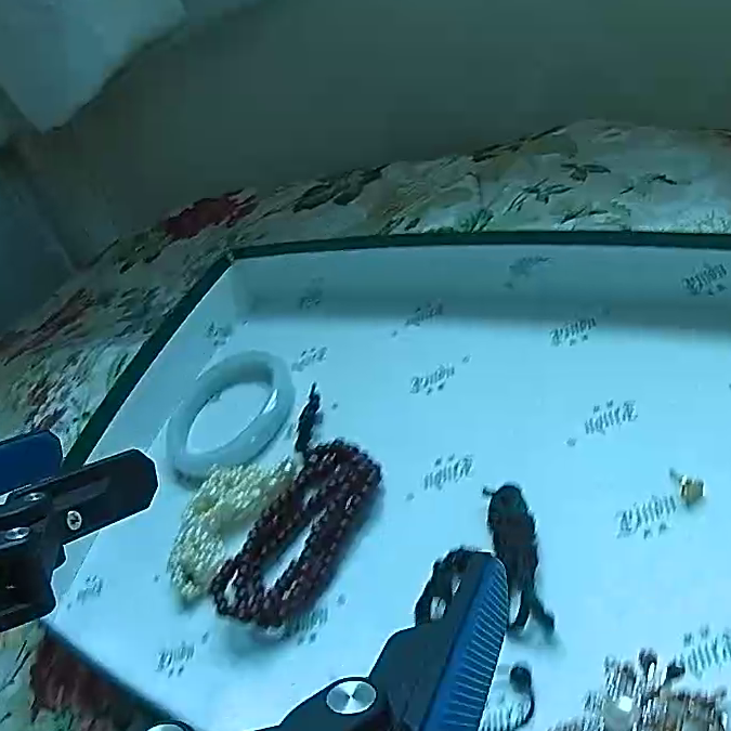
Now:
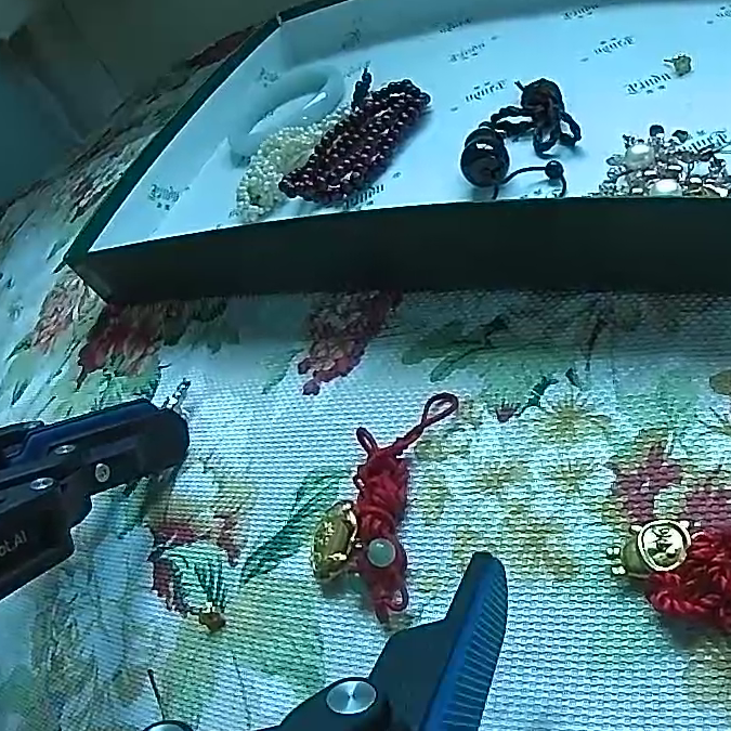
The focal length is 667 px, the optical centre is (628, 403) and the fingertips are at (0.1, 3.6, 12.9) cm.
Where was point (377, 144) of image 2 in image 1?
[320, 541]
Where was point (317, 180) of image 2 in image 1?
[249, 592]
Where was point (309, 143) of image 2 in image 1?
[244, 511]
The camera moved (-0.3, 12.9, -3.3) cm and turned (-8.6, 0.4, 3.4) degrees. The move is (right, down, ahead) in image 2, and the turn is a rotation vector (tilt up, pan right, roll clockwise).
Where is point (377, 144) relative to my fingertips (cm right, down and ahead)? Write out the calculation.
Same point in image 1: (320, 541)
Lens distortion: too large to triangulate
Estimated depth ~ 23.6 cm
Right of the camera ~ -10.0 cm
Down from the camera ~ -10.3 cm
From the fingertips = (right, down, depth) - fingertips = (-10.0, -10.3, 23.6) - (0.1, 3.6, 12.9) = (-10.1, -13.9, 10.7) cm
Would closing now pinch that exact spot? no
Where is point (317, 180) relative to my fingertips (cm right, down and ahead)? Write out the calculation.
Same point in image 1: (249, 592)
Lens distortion: too large to triangulate
Estimated depth ~ 23.4 cm
Right of the camera ~ -12.4 cm
Down from the camera ~ -8.9 cm
From the fingertips = (right, down, depth) - fingertips = (-12.4, -8.9, 23.4) - (0.1, 3.6, 12.9) = (-12.5, -12.5, 10.5) cm
Would closing now pinch that exact spot? no
